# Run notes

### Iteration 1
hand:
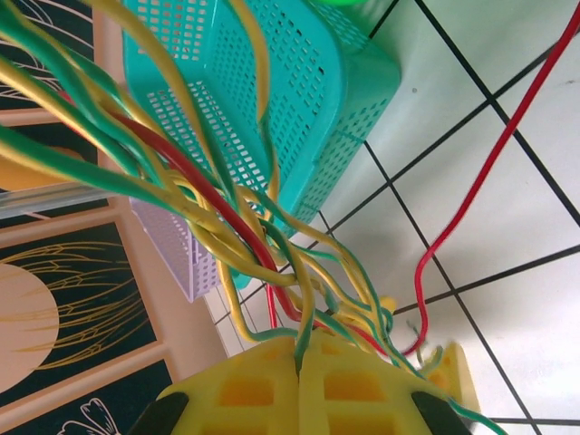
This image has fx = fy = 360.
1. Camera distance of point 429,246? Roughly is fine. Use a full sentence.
Point 429,246 lies at roughly 28 centimetres from the camera.
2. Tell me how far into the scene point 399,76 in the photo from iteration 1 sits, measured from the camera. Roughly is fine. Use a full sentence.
The camera depth at point 399,76 in the photo from iteration 1 is 26 centimetres.

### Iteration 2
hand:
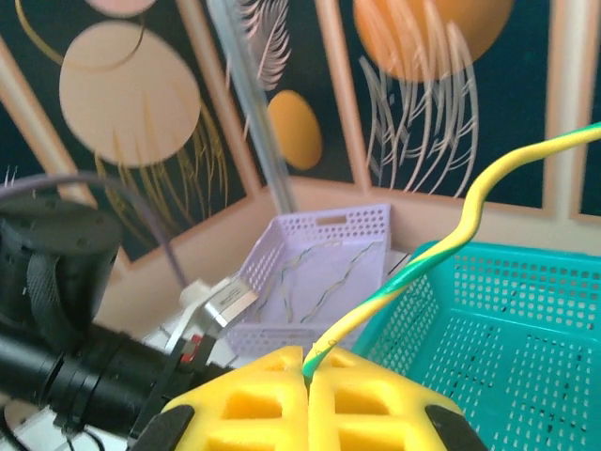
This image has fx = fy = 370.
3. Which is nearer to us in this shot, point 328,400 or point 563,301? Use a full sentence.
When point 328,400 and point 563,301 are compared by distance to the camera, the closer is point 328,400.
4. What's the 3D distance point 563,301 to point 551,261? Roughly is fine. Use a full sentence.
Going straight from point 563,301 to point 551,261 covers 6 centimetres.
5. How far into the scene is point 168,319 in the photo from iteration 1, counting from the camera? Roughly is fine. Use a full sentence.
Measured from the camera, point 168,319 in the photo from iteration 1 is 83 centimetres away.

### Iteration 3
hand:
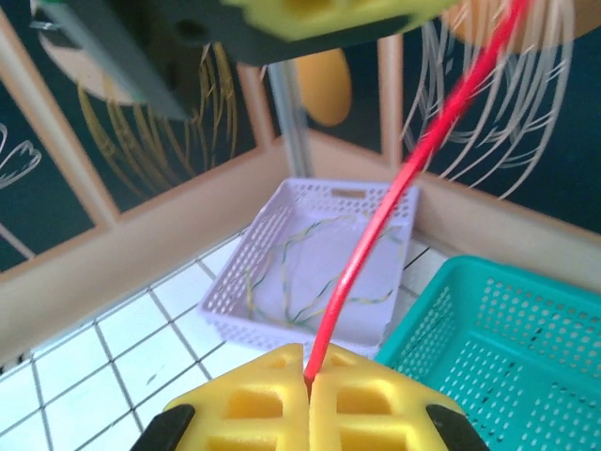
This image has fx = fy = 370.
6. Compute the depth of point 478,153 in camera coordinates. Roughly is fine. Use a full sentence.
Point 478,153 sits 51 centimetres from the camera.
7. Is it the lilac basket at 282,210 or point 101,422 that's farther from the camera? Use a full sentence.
Of the two, the lilac basket at 282,210 and point 101,422, the farther is the lilac basket at 282,210.
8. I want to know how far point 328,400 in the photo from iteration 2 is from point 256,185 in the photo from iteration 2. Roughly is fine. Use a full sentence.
Point 328,400 in the photo from iteration 2 and point 256,185 in the photo from iteration 2 sit about 87 centimetres from each other.
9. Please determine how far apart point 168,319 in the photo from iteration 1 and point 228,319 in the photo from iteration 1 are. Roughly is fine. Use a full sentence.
Between point 168,319 in the photo from iteration 1 and point 228,319 in the photo from iteration 1, the distance is 21 centimetres.
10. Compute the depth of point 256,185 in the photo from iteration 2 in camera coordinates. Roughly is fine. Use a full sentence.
Point 256,185 in the photo from iteration 2 lies at roughly 92 centimetres from the camera.
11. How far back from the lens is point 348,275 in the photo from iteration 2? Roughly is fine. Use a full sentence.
Along the camera's viewing axis, point 348,275 in the photo from iteration 2 is 70 centimetres out.
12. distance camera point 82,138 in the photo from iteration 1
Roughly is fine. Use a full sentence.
Point 82,138 in the photo from iteration 1 sits 72 centimetres from the camera.
